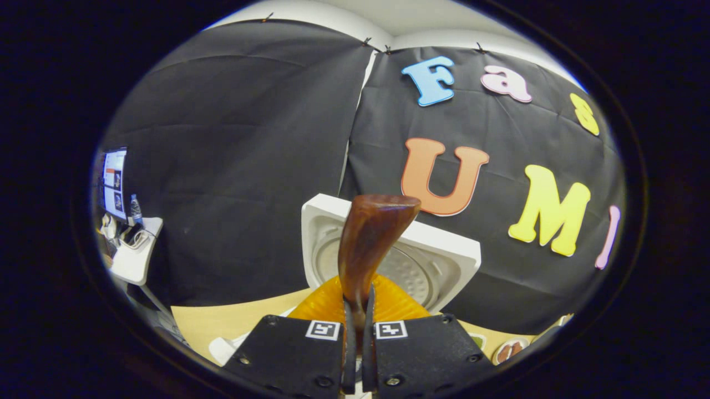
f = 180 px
### Distance, the spoon at (368, 244) to the surface at (391, 100)?
~73.2 cm.

### The surface at (389, 91) — depth?
~59.9 cm.

### How far into the scene is the spoon at (368, 244), counting from the camera?
~8.0 cm.

### is the surface at (481, 195) behind the surface at (264, 223) depth-wise
Answer yes or no.
No.

### What's the range from the camera to the surface at (456, 183)?
~54.0 cm.

### Is it the surface at (391, 100) or the surface at (271, 142) that's closer to the camera?
The surface at (391, 100).

### Give the depth of the surface at (238, 259) relative to the camera.
~78.5 cm.

